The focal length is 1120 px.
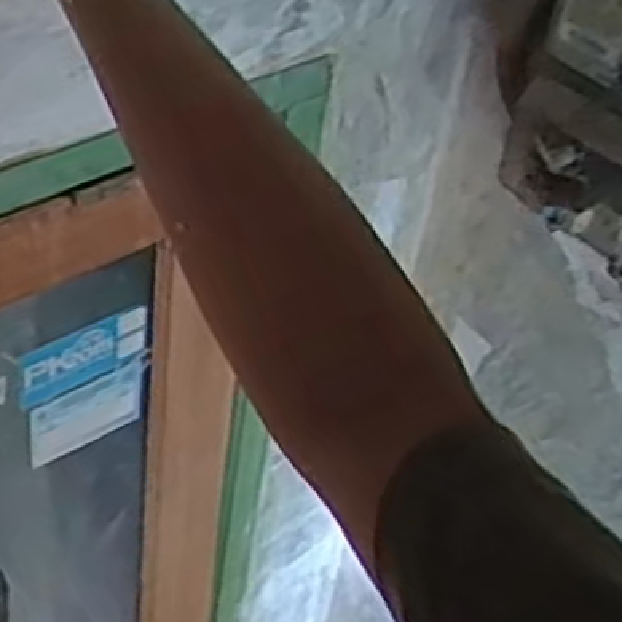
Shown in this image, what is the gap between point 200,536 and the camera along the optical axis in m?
0.993

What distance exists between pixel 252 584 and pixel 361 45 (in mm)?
618

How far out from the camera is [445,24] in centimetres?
75.0

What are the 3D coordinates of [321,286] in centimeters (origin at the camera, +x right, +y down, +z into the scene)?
(0.4, -0.9, 40.4)

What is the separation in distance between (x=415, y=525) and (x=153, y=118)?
18.4 cm

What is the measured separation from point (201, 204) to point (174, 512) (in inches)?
22.56

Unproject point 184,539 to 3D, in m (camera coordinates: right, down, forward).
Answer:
(-0.110, 0.196, 0.981)

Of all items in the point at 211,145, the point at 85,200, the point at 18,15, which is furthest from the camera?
the point at 85,200

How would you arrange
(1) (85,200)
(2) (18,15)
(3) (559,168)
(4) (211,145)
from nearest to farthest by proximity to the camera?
1. (4) (211,145)
2. (2) (18,15)
3. (1) (85,200)
4. (3) (559,168)

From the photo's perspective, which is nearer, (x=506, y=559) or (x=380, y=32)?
(x=506, y=559)

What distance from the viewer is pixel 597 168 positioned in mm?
694

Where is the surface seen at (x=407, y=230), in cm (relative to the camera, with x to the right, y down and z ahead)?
(7.7, -6.5, 89.8)

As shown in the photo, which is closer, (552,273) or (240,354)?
(240,354)

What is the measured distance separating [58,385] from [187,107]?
37.7 centimetres

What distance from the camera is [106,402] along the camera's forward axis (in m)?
0.801

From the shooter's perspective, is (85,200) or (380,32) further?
(380,32)

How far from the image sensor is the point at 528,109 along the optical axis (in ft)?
2.418

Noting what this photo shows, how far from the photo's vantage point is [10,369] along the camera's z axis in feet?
2.325

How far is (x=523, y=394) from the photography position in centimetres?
93.3

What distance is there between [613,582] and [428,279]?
2.056 feet

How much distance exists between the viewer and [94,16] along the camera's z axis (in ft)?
1.423

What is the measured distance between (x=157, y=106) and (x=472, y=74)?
40.9 centimetres

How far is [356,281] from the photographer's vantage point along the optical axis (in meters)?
0.402
